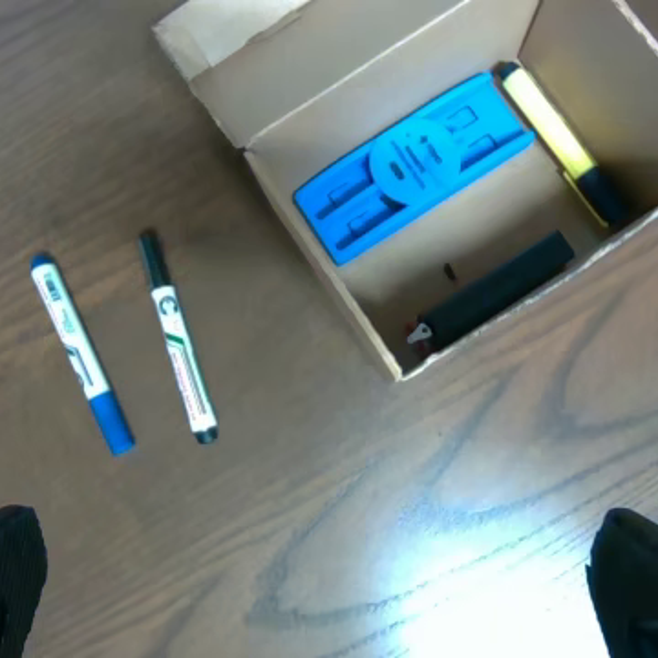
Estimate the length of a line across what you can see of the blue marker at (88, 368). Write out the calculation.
Real size ≈ 13.9 cm
Edges: (37, 255), (125, 451)
Size in pixels = sqrt((125 - 37)^2 + (451 - 255)^2) = 215 px
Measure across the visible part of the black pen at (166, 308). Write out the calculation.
Real size ≈ 14.0 cm
Edges: (143, 233), (209, 442)
Size in pixels = sqrt((209 - 143)^2 + (442 - 233)^2) = 219 px
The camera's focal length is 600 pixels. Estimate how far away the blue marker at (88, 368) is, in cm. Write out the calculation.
Distance = focal length * real size / size in pixels = 600 * 13.9 / 215 = 38.8 cm
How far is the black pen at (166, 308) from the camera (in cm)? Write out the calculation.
Distance = focal length * real size / size in pixels = 600 * 14.0 / 219 = 38.4 cm
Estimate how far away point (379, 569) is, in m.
0.355
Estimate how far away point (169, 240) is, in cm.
39.1
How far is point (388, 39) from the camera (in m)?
0.294
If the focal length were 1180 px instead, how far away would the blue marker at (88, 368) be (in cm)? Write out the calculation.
Distance = focal length * real size / size in pixels = 1180 * 13.9 / 215 = 76.3 cm
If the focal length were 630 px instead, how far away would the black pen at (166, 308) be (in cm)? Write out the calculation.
Distance = focal length * real size / size in pixels = 630 * 14.0 / 219 = 40.3 cm
